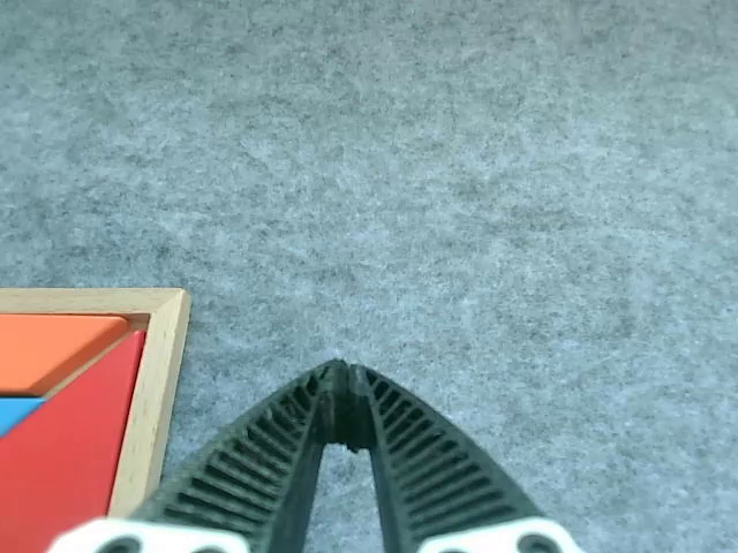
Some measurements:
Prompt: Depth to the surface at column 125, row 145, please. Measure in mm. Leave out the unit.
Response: 213

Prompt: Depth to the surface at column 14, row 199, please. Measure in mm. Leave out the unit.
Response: 201

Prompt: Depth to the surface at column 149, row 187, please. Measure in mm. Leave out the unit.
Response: 203

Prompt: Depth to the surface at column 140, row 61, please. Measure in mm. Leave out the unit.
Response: 233

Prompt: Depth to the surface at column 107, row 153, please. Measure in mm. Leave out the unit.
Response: 211

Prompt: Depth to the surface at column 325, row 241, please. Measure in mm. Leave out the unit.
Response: 192

